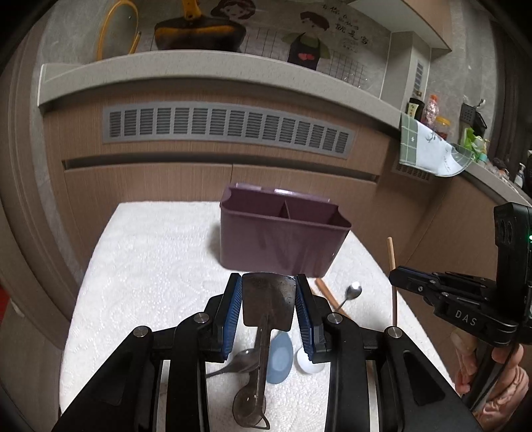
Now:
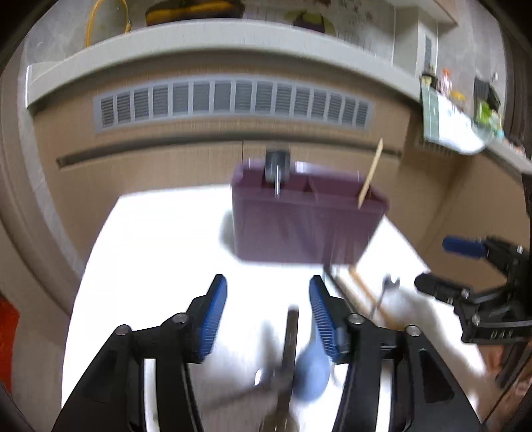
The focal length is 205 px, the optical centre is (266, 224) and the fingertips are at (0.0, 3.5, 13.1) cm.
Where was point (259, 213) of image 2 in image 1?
[243, 227]
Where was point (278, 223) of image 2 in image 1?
[258, 237]
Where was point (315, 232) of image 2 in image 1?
[289, 246]
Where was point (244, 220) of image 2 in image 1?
[230, 232]
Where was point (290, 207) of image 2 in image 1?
[270, 223]
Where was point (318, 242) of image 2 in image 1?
[291, 254]
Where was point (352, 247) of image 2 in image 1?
[320, 259]
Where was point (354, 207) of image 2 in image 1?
[324, 225]
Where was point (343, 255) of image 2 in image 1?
[312, 266]
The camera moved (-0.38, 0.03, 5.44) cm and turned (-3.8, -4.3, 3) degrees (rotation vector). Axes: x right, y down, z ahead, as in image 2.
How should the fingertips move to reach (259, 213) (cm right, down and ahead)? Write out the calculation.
Match in image 1: (243, 227)
Lens distortion: small
Without the rotation = (243, 227) rotated by (3.8, 4.3, -3) degrees = (258, 214)
Disparity in x = 258 - 259 = -1 px, too small to triangulate
Estimated depth: about 20.7 cm
Right of the camera = (x - centre x) * depth / focal length = (259 - 266) * 20.7 / 205 = -0.7 cm
Down from the camera = (y - centre y) * depth / focal length = (213 - 224) * 20.7 / 205 = -1.1 cm
Offset = (right, down, depth) - fingertips = (-0.7, -1.1, 20.7) - (0.0, 3.5, 13.1) = (-0.7, -4.6, 7.6) cm
Between the fingers? no
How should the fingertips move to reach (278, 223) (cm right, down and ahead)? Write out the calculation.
Match in image 1: (258, 237)
Lens distortion: small
Without the rotation = (258, 237) rotated by (3.8, 4.3, -3) degrees = (274, 223)
Disparity in x = 274 - 278 = -4 px, too small to triangulate
Estimated depth: about 21.4 cm
Right of the camera = (x - centre x) * depth / focal length = (278 - 266) * 21.4 / 205 = 1.3 cm
Down from the camera = (y - centre y) * depth / focal length = (223 - 224) * 21.4 / 205 = -0.1 cm
Offset = (right, down, depth) - fingertips = (1.3, -0.1, 21.4) - (0.0, 3.5, 13.1) = (1.3, -3.6, 8.3) cm
Between the fingers? no
